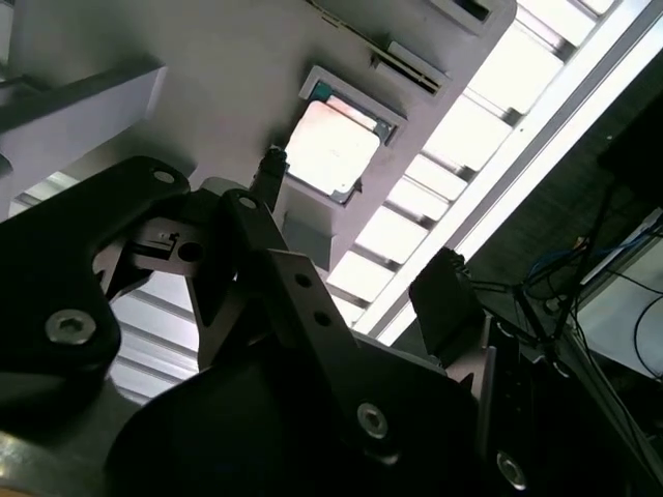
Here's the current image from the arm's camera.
From where this photo was taken, how far away is pixel (79, 369)? Answer in a sentence.

The camera sees pixel (79, 369) at a depth of 0.056 m.

closer one? the cpu @ (335, 153) / pixel (217, 411)
Answer in a sentence.

Of the cpu @ (335, 153) and pixel (217, 411), the camera is closer to pixel (217, 411).

Work out how far pixel (123, 301) is from the camera's viewpoint. Answer in a sentence.

The depth of pixel (123, 301) is 0.314 m.

